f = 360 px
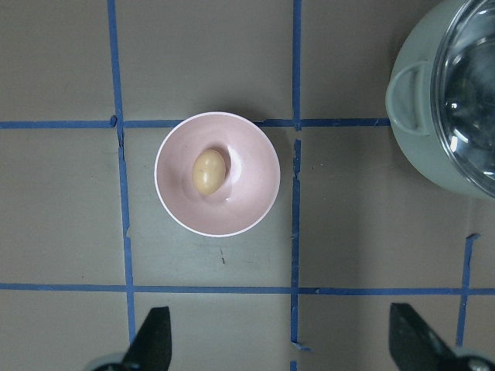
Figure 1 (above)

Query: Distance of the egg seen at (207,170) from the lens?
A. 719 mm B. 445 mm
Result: B.
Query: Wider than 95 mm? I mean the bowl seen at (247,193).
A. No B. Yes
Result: B.
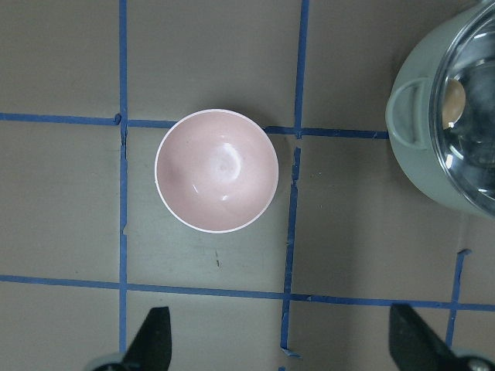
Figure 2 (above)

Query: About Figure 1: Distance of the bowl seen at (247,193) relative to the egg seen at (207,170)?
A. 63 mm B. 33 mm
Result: A.
